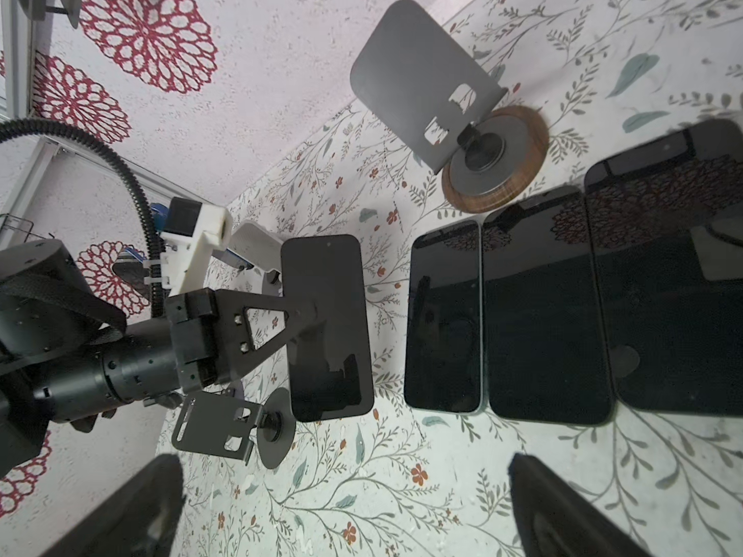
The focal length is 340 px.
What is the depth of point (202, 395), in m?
0.36
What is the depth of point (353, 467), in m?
0.31
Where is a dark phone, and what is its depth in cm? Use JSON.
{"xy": [710, 346], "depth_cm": 16.4}
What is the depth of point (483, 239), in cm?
27.6
